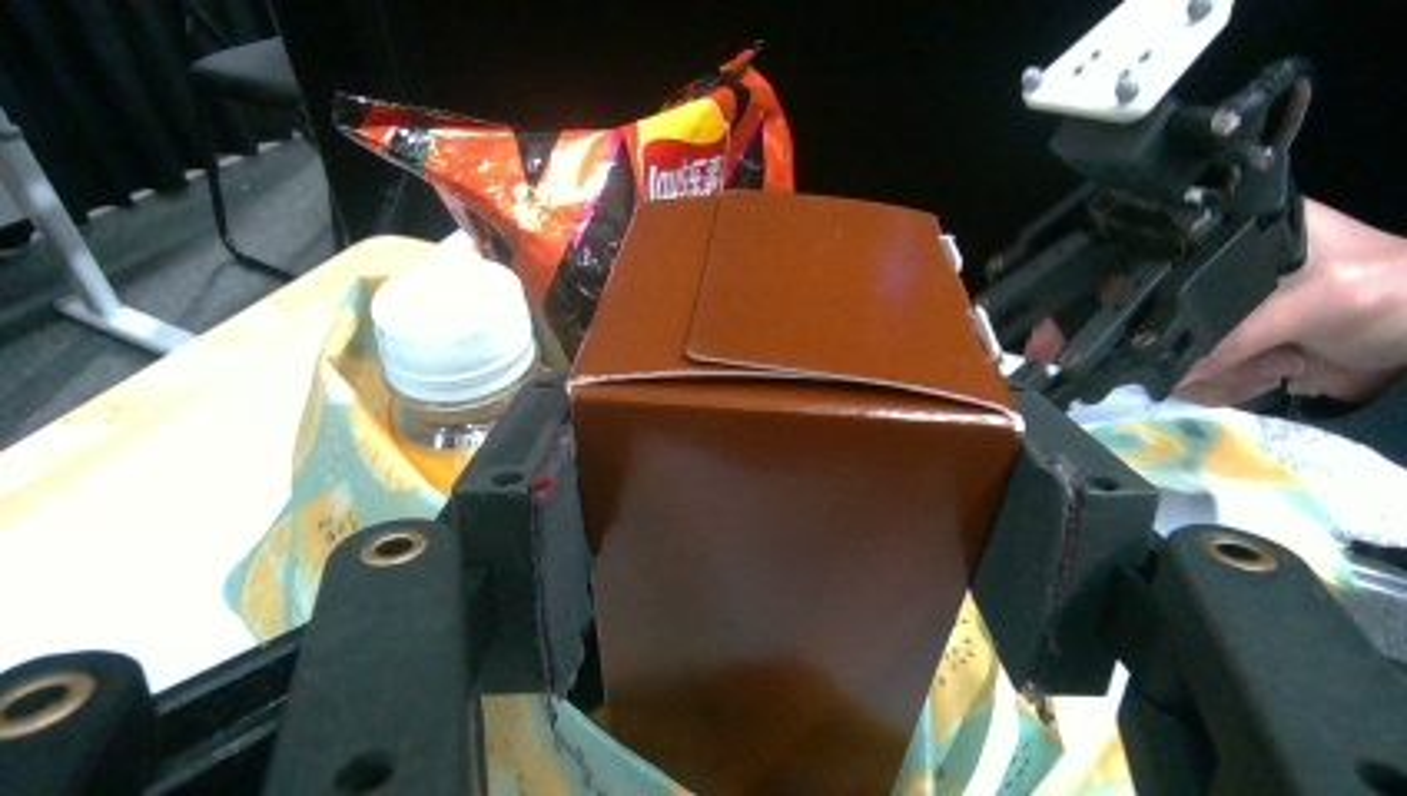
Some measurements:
Question: gripper aperture needed for the white cap, in metres?
Answer: 0.028

Question: For the log: distance between the orange crisp packet at column 545, row 190 and the white cap at column 452, row 320, in metres?
Answer: 0.067

